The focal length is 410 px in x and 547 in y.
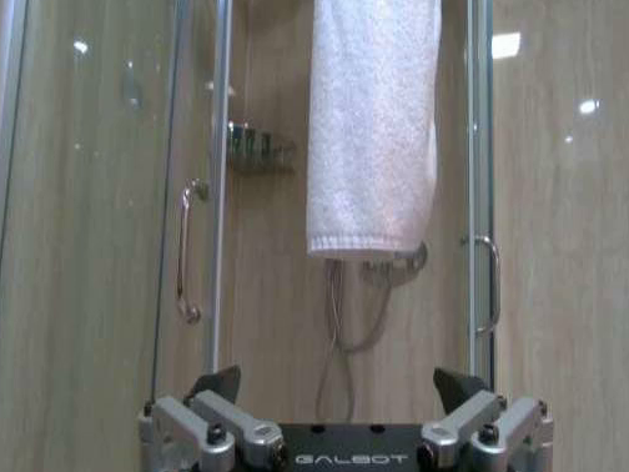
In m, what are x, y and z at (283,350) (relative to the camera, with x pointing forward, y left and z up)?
(1.348, 0.102, -0.284)

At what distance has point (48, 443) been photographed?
0.593 metres

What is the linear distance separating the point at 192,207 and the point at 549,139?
102.8 cm

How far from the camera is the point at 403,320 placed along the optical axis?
1220 mm

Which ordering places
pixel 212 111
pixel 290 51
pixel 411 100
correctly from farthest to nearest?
pixel 290 51 → pixel 212 111 → pixel 411 100

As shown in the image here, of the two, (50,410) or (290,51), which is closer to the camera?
(50,410)

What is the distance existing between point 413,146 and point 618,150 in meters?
0.910

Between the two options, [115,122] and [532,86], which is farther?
[532,86]

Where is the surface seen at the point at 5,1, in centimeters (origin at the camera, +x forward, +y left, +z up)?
(72.7, 55.0, 31.2)

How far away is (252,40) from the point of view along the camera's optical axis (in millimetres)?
1560

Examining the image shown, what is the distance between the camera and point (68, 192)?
651mm

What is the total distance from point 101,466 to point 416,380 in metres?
0.869

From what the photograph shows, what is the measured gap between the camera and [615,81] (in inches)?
43.30

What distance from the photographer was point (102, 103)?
65.2 centimetres

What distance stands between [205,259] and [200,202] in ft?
0.194

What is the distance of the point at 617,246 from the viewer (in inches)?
41.29

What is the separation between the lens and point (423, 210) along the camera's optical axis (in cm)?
51.0

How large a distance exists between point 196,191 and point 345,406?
848 mm

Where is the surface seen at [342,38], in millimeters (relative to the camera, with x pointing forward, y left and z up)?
(507, -35, 184)

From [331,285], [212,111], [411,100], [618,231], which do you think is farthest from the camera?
[331,285]

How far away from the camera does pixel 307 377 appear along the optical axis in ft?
4.282

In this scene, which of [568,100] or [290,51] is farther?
[290,51]

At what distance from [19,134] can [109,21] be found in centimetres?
22.2
